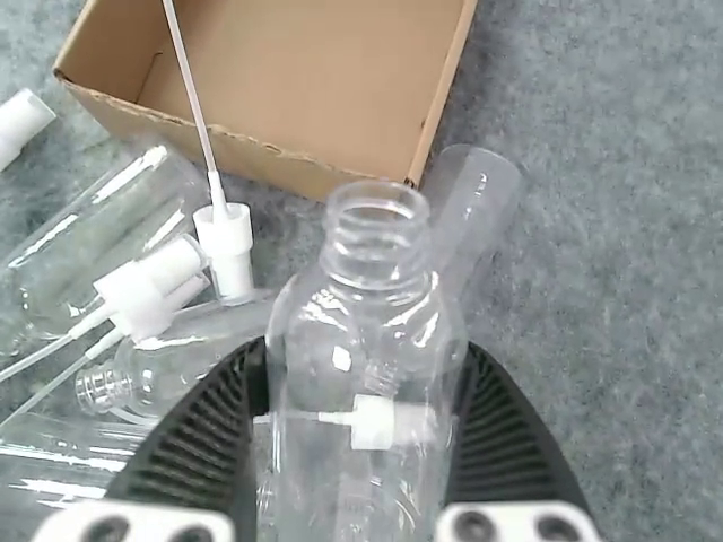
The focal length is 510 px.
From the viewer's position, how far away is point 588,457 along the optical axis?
8.72 inches

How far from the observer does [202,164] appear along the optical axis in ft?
0.748

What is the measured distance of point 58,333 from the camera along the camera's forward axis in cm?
22.8

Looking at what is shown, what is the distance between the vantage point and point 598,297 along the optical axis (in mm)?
243

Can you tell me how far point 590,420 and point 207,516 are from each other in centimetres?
19.5

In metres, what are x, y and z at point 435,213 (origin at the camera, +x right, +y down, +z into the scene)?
(0.031, -0.029, 0.252)

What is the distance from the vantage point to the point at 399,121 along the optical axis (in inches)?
10.50

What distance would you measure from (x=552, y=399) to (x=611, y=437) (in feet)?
0.096

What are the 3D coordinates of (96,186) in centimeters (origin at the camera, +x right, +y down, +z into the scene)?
(-13.4, -4.1, 24.9)

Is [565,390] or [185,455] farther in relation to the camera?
[565,390]

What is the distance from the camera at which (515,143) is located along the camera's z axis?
0.267 meters

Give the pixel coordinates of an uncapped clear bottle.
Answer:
[368,281]

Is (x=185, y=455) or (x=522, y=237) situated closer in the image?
(x=185, y=455)

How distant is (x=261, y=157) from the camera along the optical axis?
0.215 m

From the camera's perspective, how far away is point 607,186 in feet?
0.860

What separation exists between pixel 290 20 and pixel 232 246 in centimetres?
14.6

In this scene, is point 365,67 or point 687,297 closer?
point 687,297

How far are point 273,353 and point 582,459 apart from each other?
0.160m
